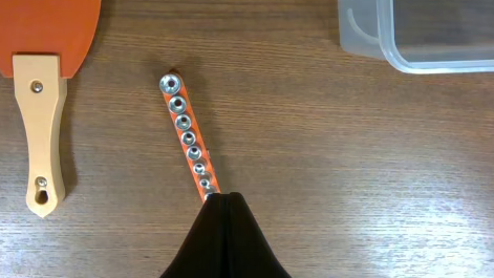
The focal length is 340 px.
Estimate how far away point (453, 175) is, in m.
0.30
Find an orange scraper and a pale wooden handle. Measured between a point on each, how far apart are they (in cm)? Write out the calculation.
Orange scraper: pixel (35, 19), depth ≈ 25.6 cm
Pale wooden handle: pixel (40, 83), depth ≈ 26.0 cm
Offset across the image ≈ 4.8 cm
Depth offset = 26.0 − 25.6 = 0.4 cm
Total distance = √(offset across the image² + depth offset²) = √(4.8² + 0.4²) = 4.8 cm
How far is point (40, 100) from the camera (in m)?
0.26
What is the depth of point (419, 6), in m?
0.28
